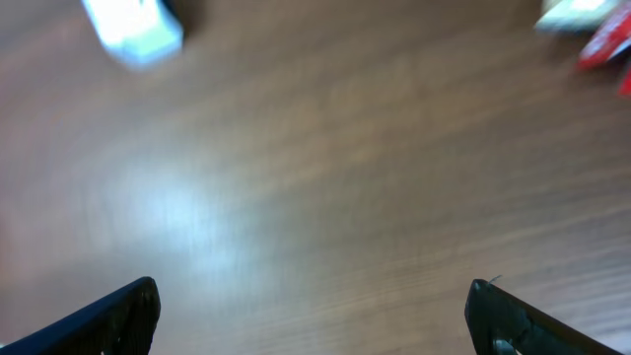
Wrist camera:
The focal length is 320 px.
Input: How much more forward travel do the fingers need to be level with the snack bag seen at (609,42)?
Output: 0.239 metres
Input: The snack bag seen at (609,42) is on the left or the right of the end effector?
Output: Right
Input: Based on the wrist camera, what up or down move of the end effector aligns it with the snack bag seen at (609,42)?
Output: 0.062 metres up
